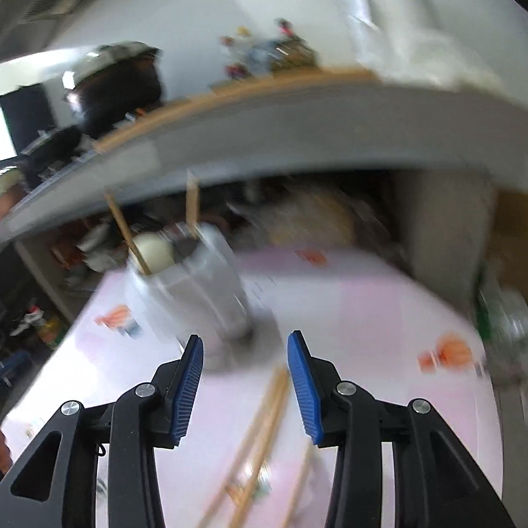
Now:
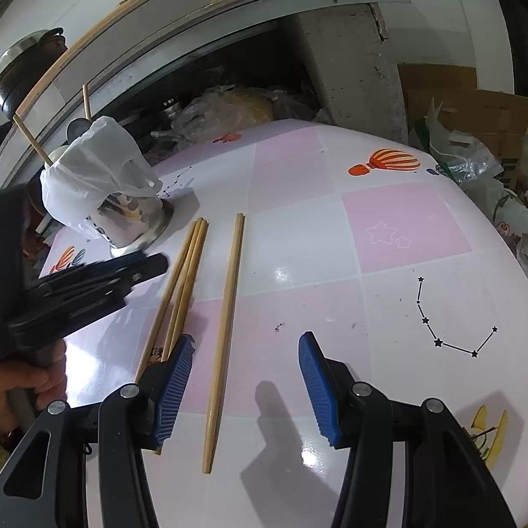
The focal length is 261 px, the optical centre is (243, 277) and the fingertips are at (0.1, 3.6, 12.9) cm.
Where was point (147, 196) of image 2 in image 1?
[238, 324]
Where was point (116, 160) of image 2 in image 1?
[222, 297]
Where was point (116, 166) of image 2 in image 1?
[221, 303]
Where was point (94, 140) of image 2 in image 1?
[207, 274]
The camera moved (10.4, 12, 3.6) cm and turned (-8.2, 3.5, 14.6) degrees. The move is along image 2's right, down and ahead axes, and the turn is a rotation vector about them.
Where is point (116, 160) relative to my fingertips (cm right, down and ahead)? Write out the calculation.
Same point in image 1: (222, 297)
Lens distortion: too large to triangulate
Depth ≈ 24.6 cm
Right of the camera ≈ -14.1 cm
Down from the camera ≈ -13.1 cm
From the fingertips = (right, down, depth) - fingertips = (-14.1, -13.1, 24.6) - (0.1, 3.6, 12.9) = (-14.2, -16.7, 11.7) cm
Would closing now pinch that exact spot? no
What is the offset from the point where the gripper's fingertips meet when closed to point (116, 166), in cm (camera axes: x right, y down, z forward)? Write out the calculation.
Same point in image 1: (221, 303)
Lens distortion: too large to triangulate
Depth ≈ 24.8 cm
Right of the camera ≈ -14.2 cm
Down from the camera ≈ -12.5 cm
From the fingertips = (right, down, depth) - fingertips = (-14.2, -12.5, 24.8) - (0.1, 3.6, 12.9) = (-14.3, -16.1, 11.9) cm
Would closing now pinch that exact spot? no
